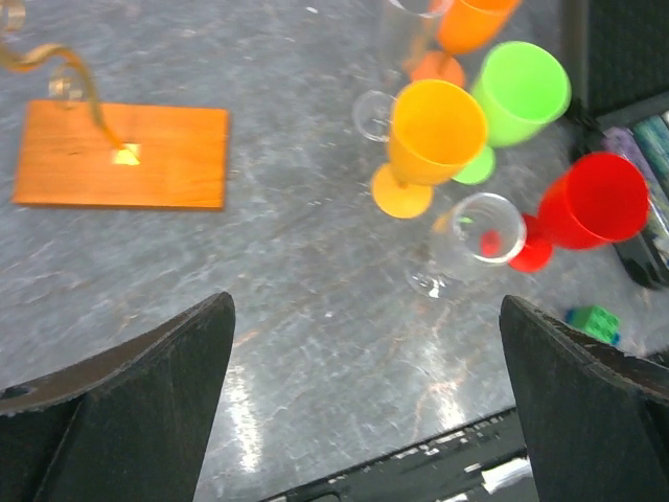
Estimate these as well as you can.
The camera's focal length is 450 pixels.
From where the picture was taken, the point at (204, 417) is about 0.125 m away.
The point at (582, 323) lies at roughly 0.476 m from the camera.
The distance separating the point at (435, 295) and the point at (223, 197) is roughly 0.265 m.
